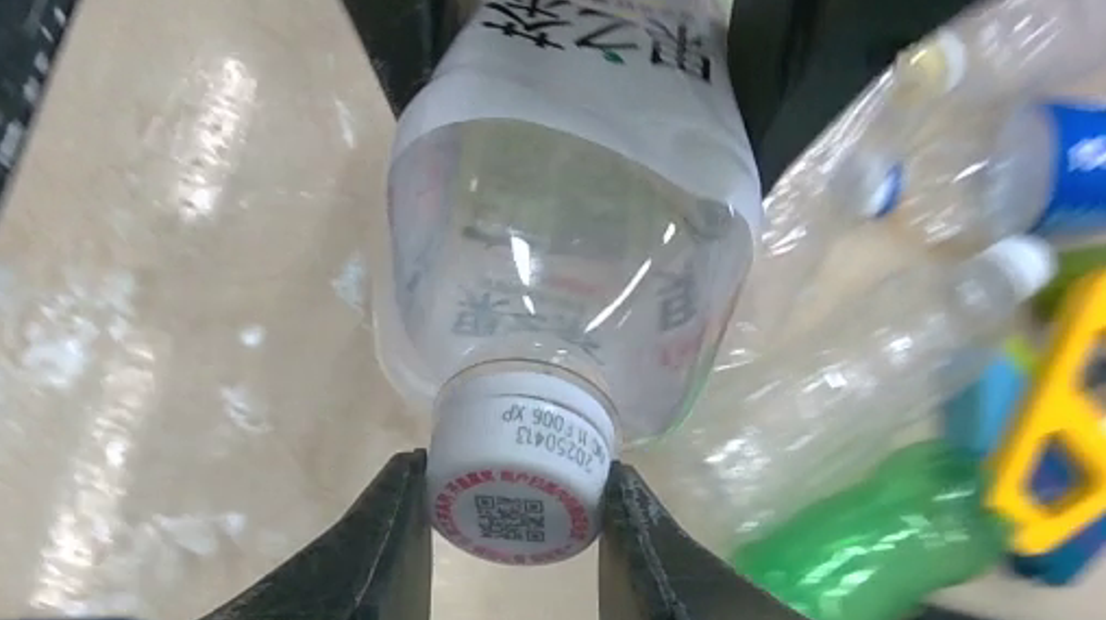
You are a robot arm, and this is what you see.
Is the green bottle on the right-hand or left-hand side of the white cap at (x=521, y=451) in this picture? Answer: Right.
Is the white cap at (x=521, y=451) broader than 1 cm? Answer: Yes.
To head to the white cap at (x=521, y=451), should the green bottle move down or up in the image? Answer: Up.
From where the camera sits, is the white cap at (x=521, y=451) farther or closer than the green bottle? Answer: Closer.
